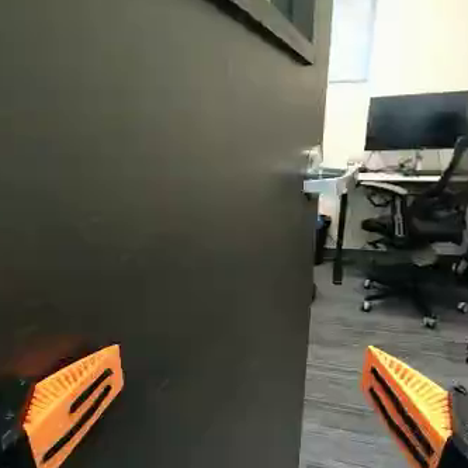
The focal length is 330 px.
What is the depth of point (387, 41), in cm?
238.2
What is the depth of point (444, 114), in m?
2.269
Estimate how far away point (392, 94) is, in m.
2.306
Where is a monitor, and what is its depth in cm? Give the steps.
Position in the image: (415, 120)
Edge pixels: (418, 95), (420, 148)
Apparent size = √((420 − 418)² + (148 − 95)²) = 53 px
True size ≈ 35.1 cm
Depth = focal length × true size / apparent size = 330 × 35.1 / 53 = 218.5 cm
